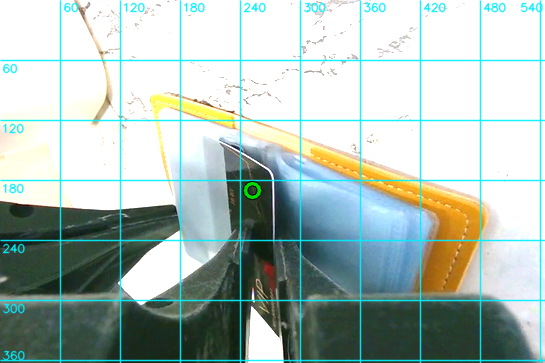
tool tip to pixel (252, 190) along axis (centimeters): 0.9
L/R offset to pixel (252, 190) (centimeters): left by 0.5
